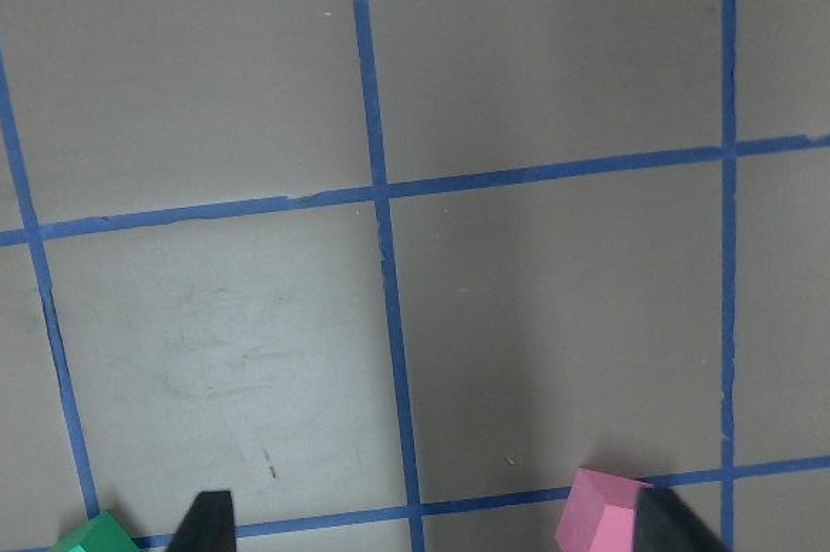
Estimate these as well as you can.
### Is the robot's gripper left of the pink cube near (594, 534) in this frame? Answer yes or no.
Yes.

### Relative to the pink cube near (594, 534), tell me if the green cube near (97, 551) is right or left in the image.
Left.

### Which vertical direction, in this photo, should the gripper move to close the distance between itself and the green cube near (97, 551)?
Down.

